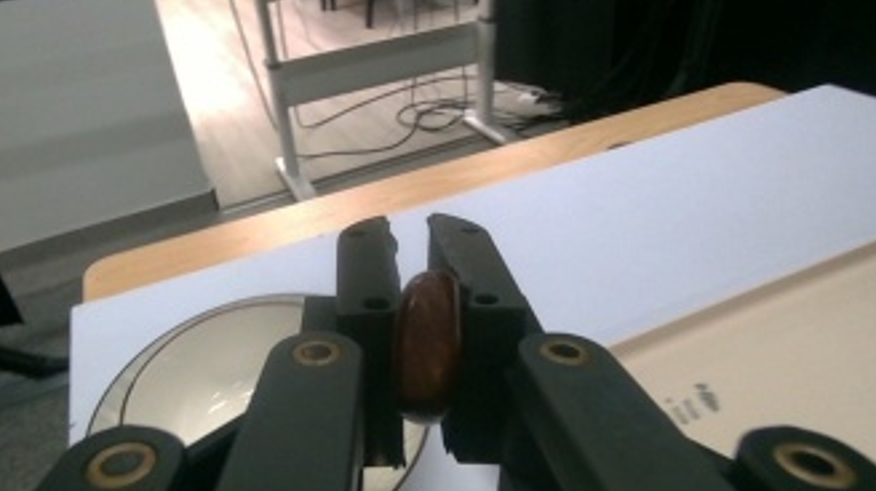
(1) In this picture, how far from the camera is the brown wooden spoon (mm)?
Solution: approx. 85 mm
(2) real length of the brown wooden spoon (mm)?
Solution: approx. 23 mm
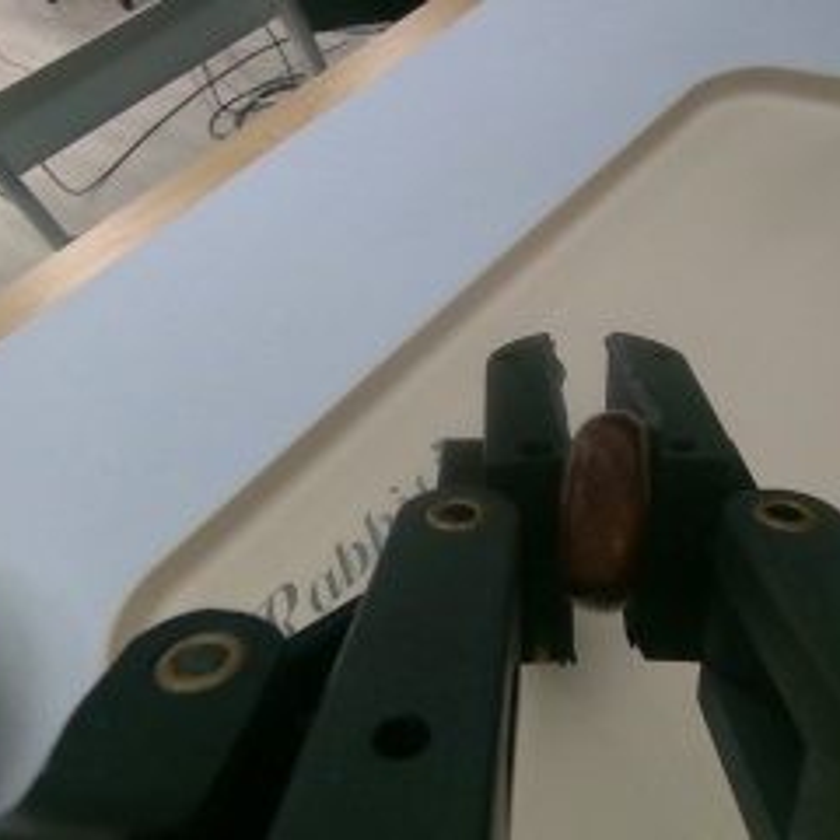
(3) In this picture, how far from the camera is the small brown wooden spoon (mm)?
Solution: approx. 85 mm
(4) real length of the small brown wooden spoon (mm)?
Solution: approx. 22 mm
